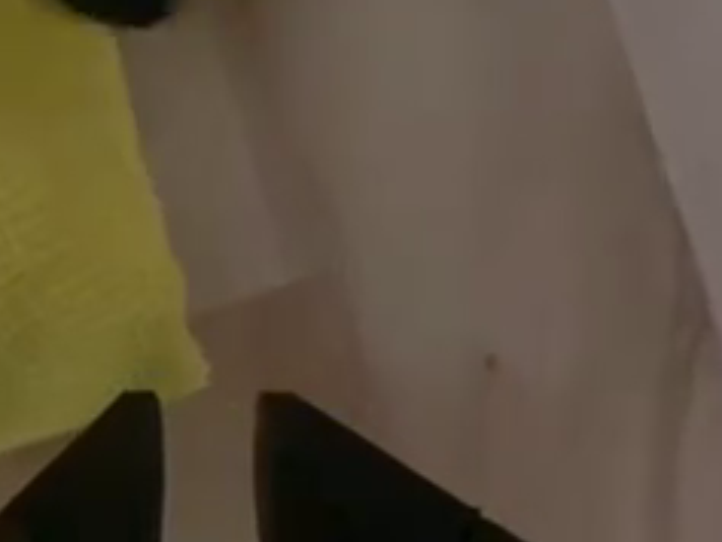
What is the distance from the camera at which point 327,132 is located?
130 millimetres

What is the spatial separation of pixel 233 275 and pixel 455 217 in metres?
0.030

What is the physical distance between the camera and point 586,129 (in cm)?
13.9

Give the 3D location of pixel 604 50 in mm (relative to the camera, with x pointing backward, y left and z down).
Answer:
(-141, -31, -29)

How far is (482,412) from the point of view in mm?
134

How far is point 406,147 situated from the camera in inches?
5.21

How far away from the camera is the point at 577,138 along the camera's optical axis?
0.139 metres

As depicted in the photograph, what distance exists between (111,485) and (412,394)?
0.060 meters

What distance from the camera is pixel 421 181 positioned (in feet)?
0.436

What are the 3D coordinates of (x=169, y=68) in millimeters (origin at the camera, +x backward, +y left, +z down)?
(-124, 24, -26)

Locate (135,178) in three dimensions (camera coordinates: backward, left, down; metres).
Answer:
(-0.114, 0.027, -0.011)

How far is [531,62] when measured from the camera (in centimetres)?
13.8

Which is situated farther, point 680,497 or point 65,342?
point 680,497

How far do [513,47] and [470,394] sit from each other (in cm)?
4.6

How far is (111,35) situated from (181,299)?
0.118ft

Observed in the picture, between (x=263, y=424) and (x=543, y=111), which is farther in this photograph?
(x=543, y=111)

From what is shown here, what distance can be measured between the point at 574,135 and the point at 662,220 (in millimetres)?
16

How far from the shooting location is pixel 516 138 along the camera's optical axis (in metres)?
0.137

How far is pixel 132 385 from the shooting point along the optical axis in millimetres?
112

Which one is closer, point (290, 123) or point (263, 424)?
point (263, 424)
